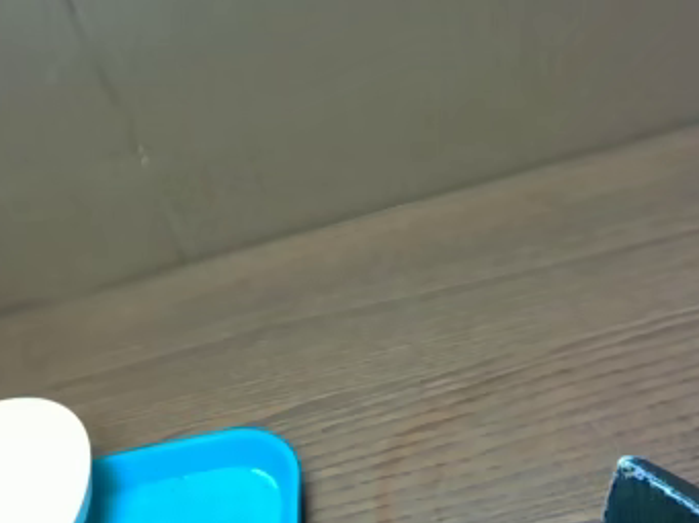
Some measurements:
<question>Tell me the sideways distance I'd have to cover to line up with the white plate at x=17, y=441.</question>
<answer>Left 6.7 inches</answer>
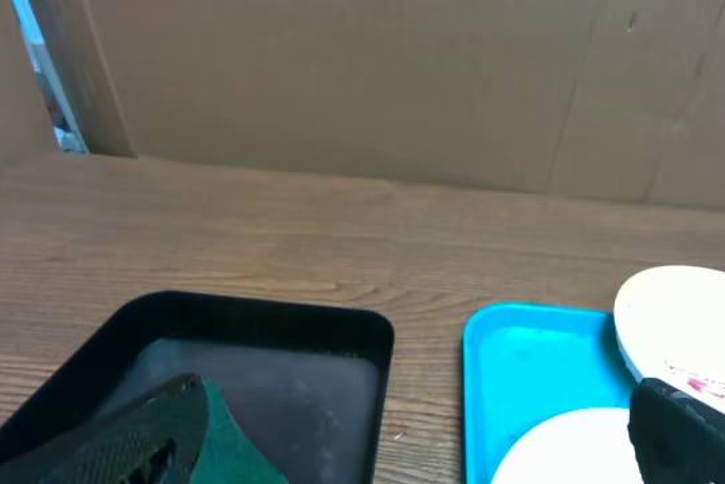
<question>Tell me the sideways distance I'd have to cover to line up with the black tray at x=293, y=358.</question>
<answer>Left 3.6 inches</answer>
